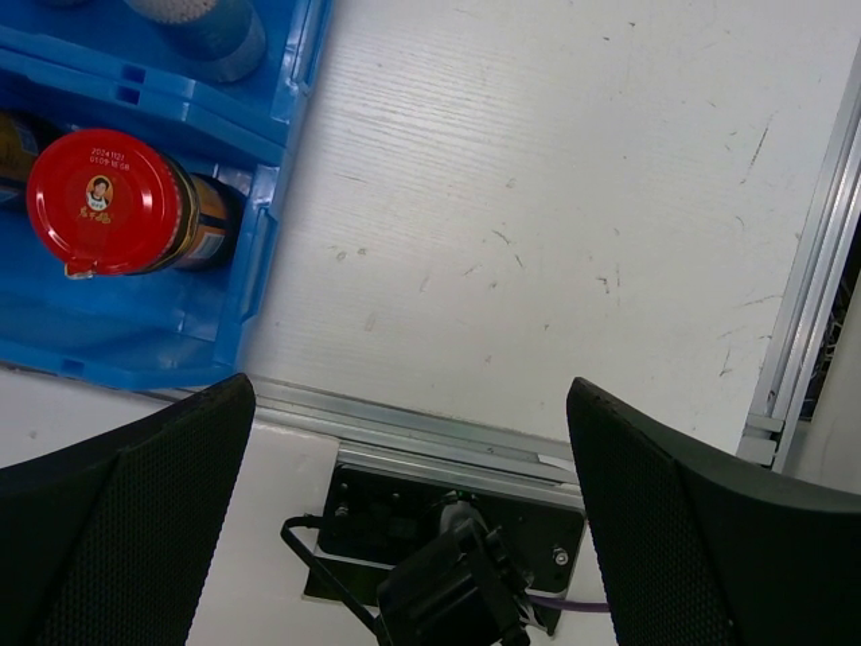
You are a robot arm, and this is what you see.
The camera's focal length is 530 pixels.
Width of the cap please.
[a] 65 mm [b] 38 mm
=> a
